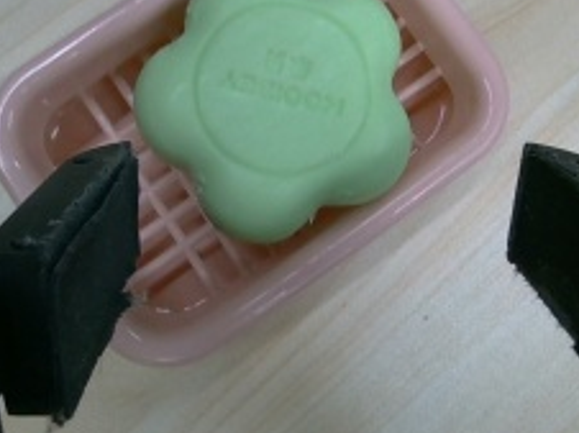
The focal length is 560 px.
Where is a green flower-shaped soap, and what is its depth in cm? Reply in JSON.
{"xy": [277, 98], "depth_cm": 12.1}
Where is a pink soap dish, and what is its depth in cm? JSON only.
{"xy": [464, 67], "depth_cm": 15.0}
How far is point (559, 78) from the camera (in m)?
0.182
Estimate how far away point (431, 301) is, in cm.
16.9
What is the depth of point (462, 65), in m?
0.151
